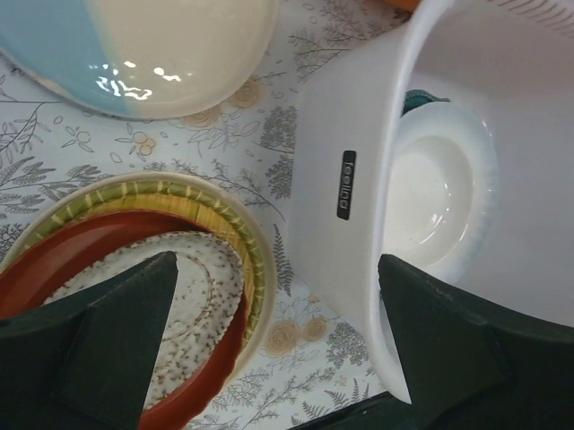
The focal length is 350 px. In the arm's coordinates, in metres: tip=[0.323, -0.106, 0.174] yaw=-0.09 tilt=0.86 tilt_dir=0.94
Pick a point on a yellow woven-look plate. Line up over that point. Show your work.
Yellow woven-look plate: pixel (190, 197)
Going straight down, the gripper lands at: (194, 219)
Error right in the image ≈ 0.000 m
Error up in the image ≈ 0.015 m
Image right, in the arm's axes = (cos(yaw), sin(yaw)) = (cos(-0.09), sin(-0.09)) = (0.996, -0.090)
Image up, in the arm's axes = (-sin(yaw), cos(yaw)) = (0.090, 0.996)
Move = error right * image right + error up * image up = 0.000 * (0.996, -0.090) + 0.015 * (0.090, 0.996) = (0.001, 0.015) m
New position = tip + move = (0.323, -0.106) + (0.001, 0.015) = (0.324, -0.091) m
Distance to move = sqrt(0.001^2 + 0.015^2) = 0.015 m
Lined up already (within 0.02 m)? 0.015 < 0.02, so yes
